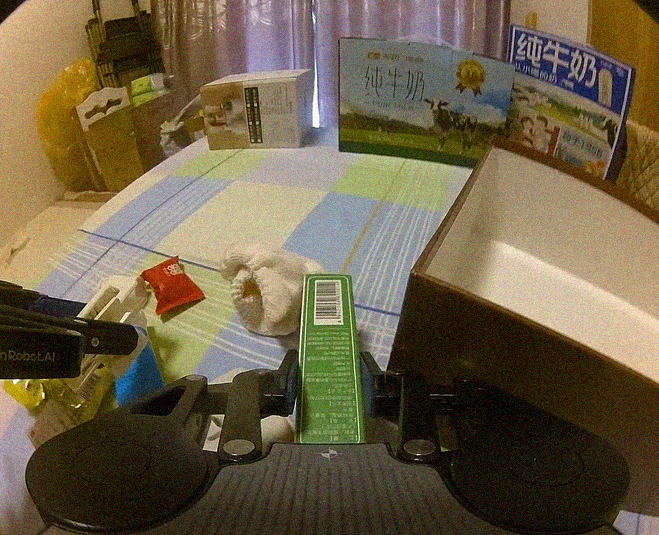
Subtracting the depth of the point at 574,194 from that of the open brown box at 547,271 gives 5.3 centimeters.
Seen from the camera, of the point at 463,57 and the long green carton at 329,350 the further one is the point at 463,57.
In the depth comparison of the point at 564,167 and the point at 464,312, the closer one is the point at 464,312.
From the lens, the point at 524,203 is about 26.7 centimeters away.
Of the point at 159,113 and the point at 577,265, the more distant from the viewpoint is the point at 159,113.
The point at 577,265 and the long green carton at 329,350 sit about 30.5 centimeters from each other.
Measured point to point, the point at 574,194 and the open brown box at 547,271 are 9.2 centimeters apart.
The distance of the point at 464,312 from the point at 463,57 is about 44.7 centimeters.
